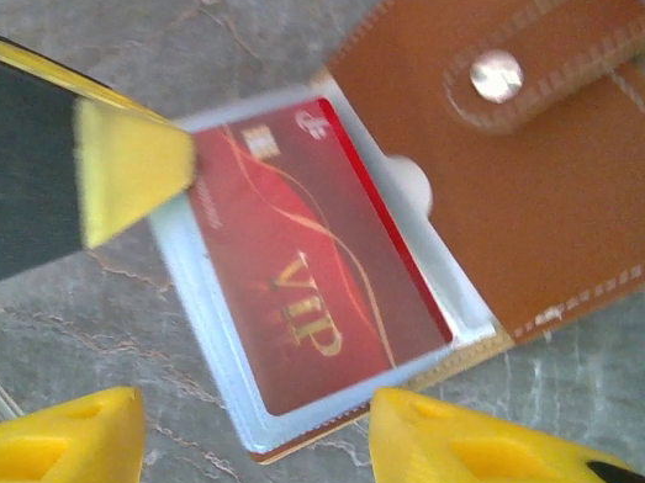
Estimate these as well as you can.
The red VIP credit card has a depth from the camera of 0.131 metres.
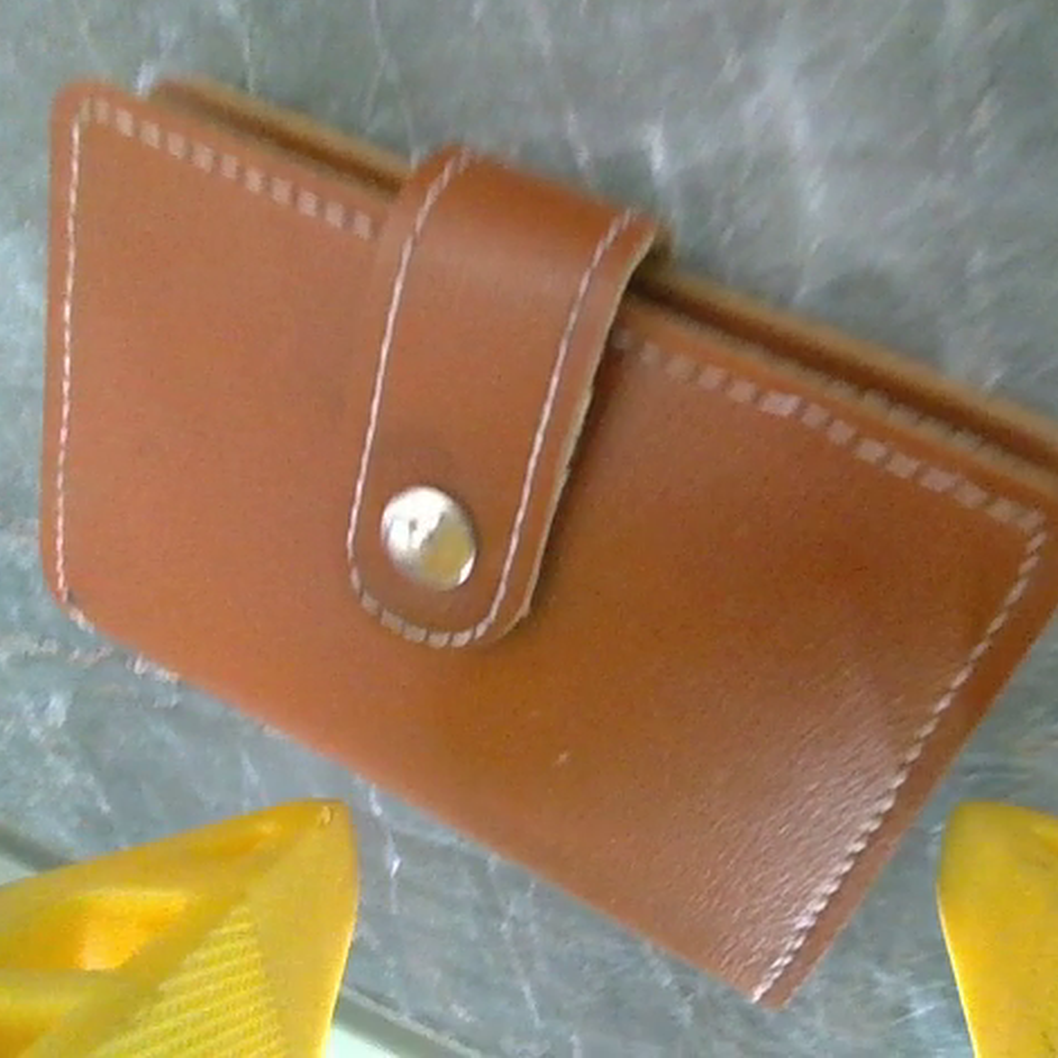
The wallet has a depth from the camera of 0.084 metres.
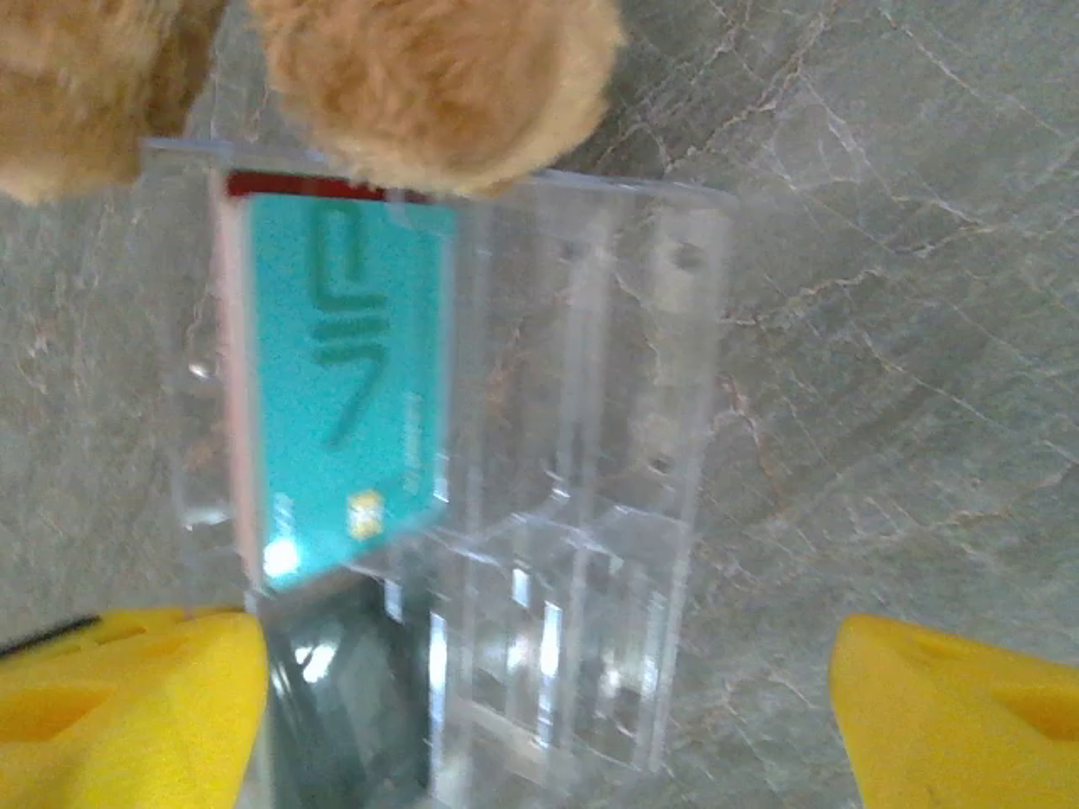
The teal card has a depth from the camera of 0.136 metres.
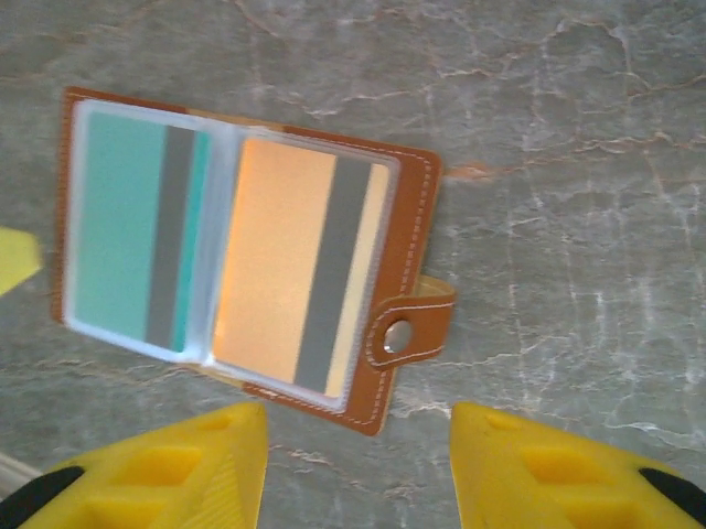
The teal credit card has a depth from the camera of 0.163 metres.
